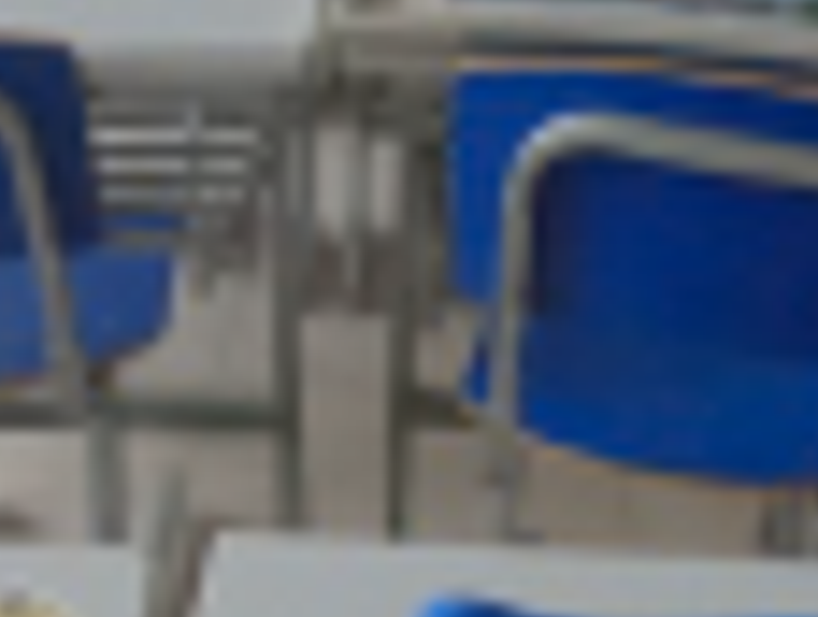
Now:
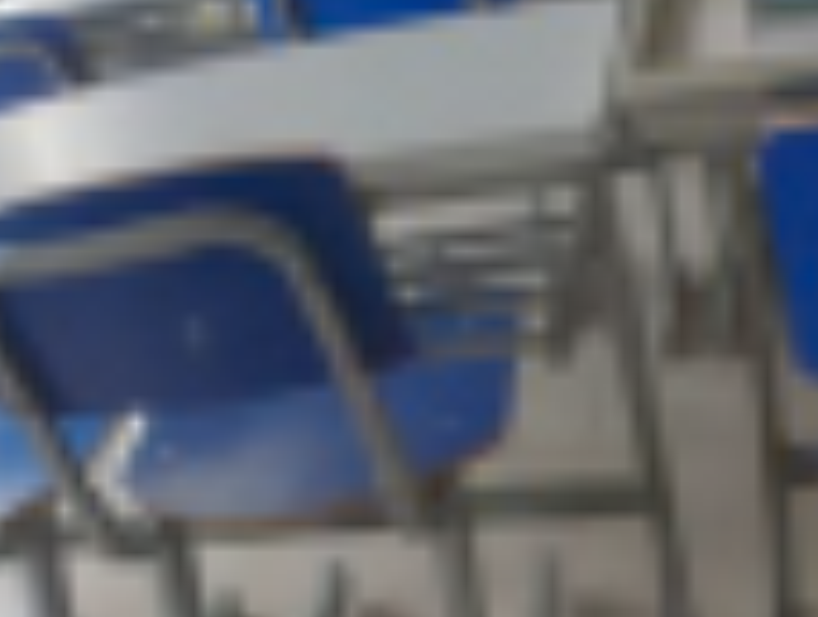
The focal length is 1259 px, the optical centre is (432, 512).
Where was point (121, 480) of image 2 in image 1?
out of view
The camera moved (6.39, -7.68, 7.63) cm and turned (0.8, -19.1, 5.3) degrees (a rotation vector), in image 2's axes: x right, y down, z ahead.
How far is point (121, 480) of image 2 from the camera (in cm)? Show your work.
In image 1: out of view, so can't triangulate
Estimated depth ≈ 122.9 cm
